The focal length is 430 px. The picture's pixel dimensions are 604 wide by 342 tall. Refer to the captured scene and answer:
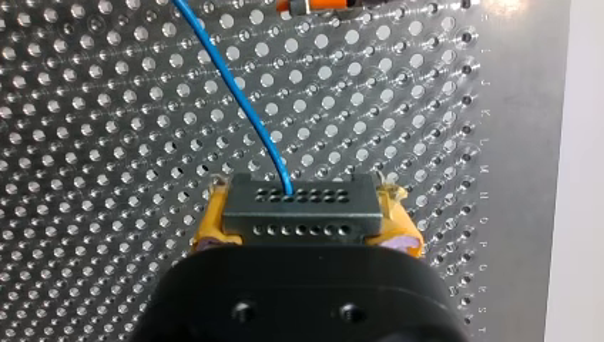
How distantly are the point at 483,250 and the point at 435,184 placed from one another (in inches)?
2.61

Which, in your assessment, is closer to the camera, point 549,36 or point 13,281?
point 549,36

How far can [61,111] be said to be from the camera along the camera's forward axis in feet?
1.036

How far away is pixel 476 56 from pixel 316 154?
123mm

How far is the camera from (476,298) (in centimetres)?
34.1

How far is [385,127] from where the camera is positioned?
29.7 centimetres

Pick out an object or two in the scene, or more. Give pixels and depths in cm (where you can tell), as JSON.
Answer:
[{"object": "perforated table", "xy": [107, 143], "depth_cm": 32.5}, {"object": "blue cable", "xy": [235, 91]}, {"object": "dark connector", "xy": [299, 207]}]

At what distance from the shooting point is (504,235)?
318 mm

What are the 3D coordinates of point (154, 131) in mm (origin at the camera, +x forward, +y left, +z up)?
(316, 108, 32)

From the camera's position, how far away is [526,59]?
272 mm

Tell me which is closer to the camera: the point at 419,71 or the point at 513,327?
the point at 419,71

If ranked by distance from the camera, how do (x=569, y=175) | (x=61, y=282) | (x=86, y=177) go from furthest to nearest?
(x=61, y=282) > (x=86, y=177) > (x=569, y=175)

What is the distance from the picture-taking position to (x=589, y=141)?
0.295 meters

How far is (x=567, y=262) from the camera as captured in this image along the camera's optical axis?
0.329m

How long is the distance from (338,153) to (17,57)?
23.8 centimetres

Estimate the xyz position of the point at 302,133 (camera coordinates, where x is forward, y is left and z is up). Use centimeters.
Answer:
(30.5, -0.1, 3.0)

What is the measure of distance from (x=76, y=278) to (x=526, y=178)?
0.371m

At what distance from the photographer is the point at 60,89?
1.021ft
